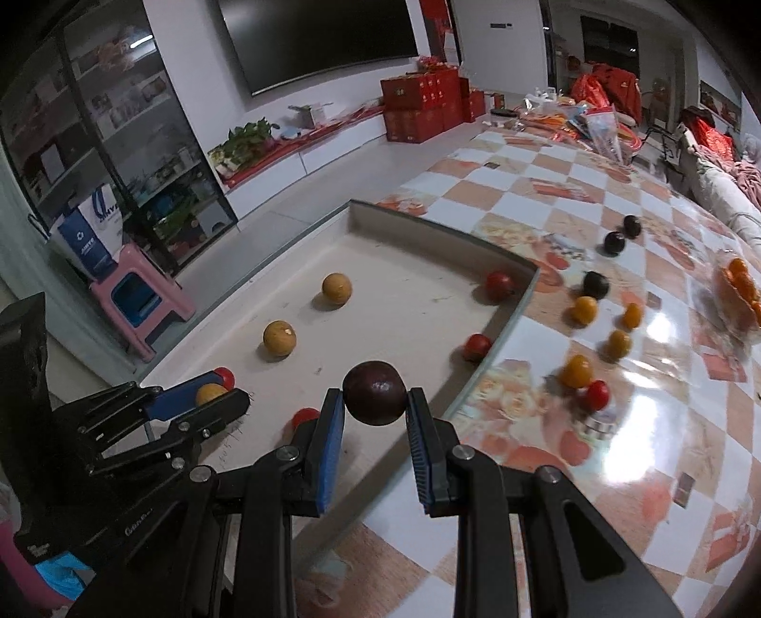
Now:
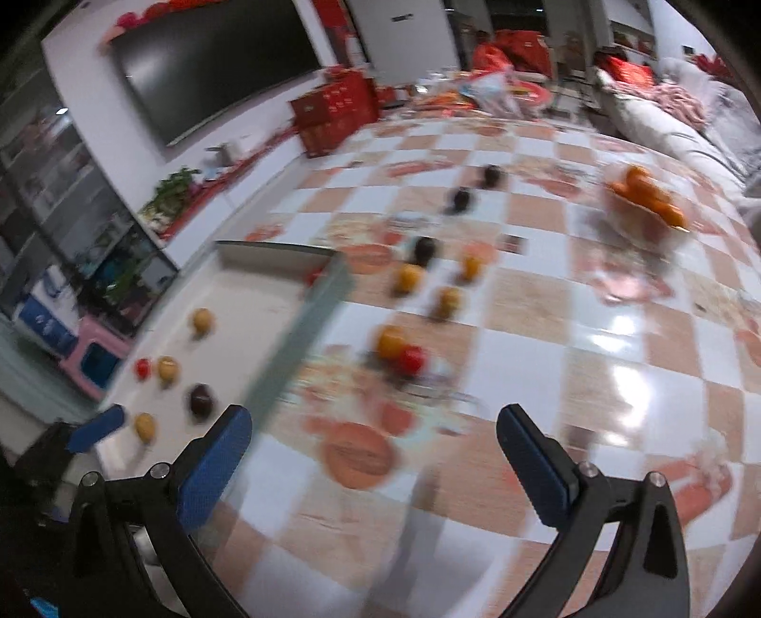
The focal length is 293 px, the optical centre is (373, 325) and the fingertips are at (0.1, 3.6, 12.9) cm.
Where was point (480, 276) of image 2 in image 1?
[636, 326]
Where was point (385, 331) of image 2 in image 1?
[576, 359]
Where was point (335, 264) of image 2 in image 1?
[536, 276]
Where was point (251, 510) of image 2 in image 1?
[404, 538]
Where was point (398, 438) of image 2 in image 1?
[573, 467]
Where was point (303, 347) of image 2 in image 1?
[493, 357]
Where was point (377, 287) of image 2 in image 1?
[550, 309]
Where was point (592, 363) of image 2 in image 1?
[699, 424]
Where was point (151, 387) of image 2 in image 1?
[244, 352]
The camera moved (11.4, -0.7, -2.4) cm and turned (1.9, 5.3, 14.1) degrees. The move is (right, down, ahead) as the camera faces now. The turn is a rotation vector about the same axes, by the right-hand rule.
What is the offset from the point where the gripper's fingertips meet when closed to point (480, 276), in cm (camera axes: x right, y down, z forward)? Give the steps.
In image 1: (636, 326)
Lens distortion: too large to triangulate
Depth ≈ 21.5 cm
Right of the camera ≈ 8.3 cm
Down from the camera ≈ -3.8 cm
From the fingertips = (right, down, depth) − fingertips = (8.3, -3.8, 21.5) − (0.1, 3.6, 12.9) = (8.2, -7.4, 8.6) cm
Is that point where the fingertips would close? no
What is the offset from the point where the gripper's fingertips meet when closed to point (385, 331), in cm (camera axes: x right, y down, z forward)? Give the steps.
In image 1: (576, 359)
Lens distortion: too large to triangulate
Depth ≈ 19.0 cm
Right of the camera = (x − centre x) × depth ÷ focal length = (385 − 373) × 19.0 ÷ 293 = 0.8 cm
Down from the camera = (y − centre y) × depth ÷ focal length = (331 − 325) × 19.0 ÷ 293 = 0.4 cm
From the fingertips = (right, down, depth) − fingertips = (0.8, 0.4, 19.0) − (0.1, 3.6, 12.9) = (0.7, -3.2, 6.1) cm
Is that point where the fingertips would close? no
